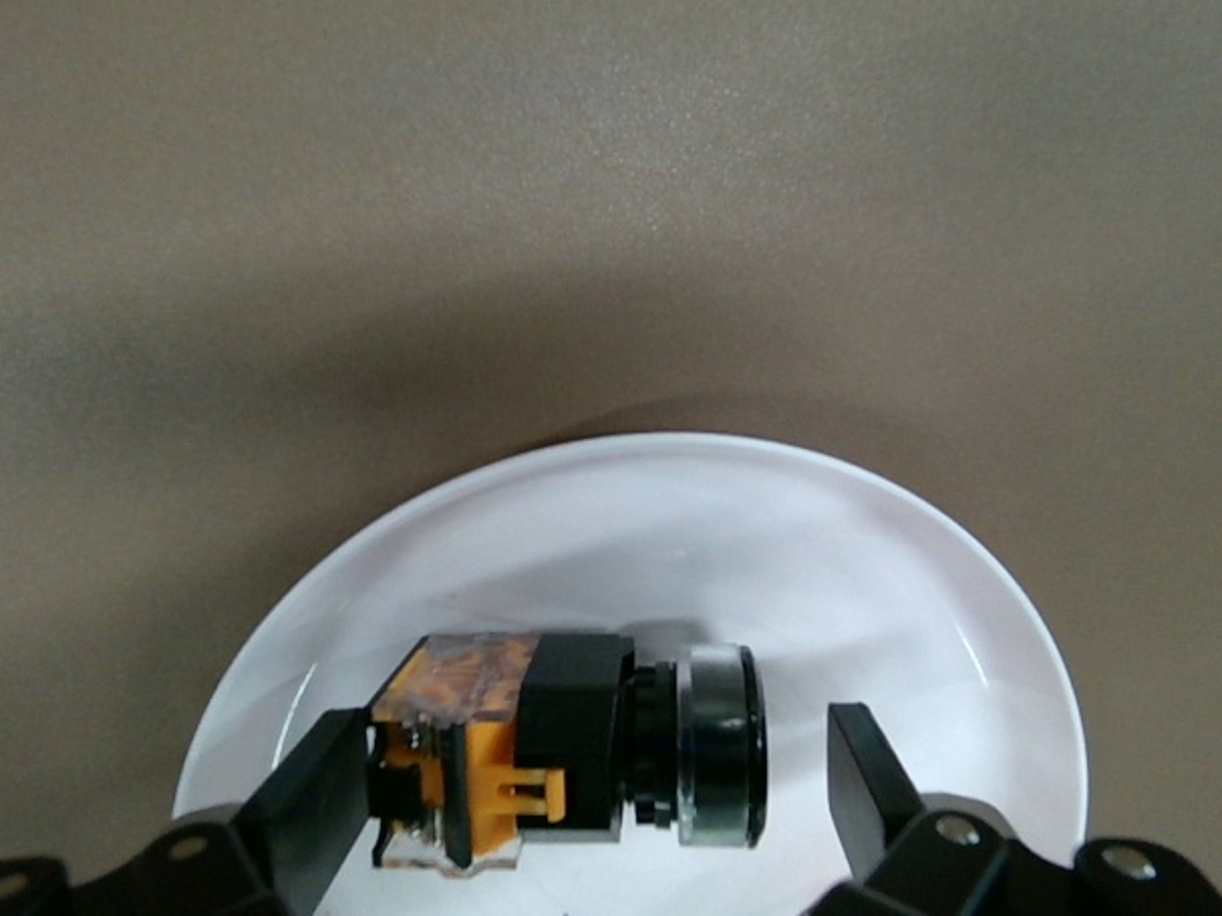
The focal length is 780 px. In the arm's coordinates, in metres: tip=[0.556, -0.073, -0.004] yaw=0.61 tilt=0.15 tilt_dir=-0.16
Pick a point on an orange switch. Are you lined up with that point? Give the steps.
Orange switch: at (566, 745)
Spot straight below the gripper: (597, 719)
Gap right in the image ≈ -0.007 m
Gap up in the image ≈ 0.016 m (measured parallel to the ground, though from here the point appears below the landing spot)
Image right, in the arm's axes = (cos(yaw), sin(yaw)) = (cos(0.61), sin(0.61)) = (0.820, 0.573)
Image up, in the arm's axes = (-sin(yaw), cos(yaw)) = (-0.573, 0.820)
Move = gap right × image right + gap up × image up = -0.007 × (0.820, 0.573) + 0.016 × (-0.573, 0.820) = (-0.015, 0.009) m
New position = tip + move = (0.556, -0.073) + (-0.015, 0.009) = (0.541, -0.064) m
Length of the move = √((-0.015)² + 0.009²) = 0.017 m
Lined up (within 0.02 m)? 0.017 < 0.02, so yes
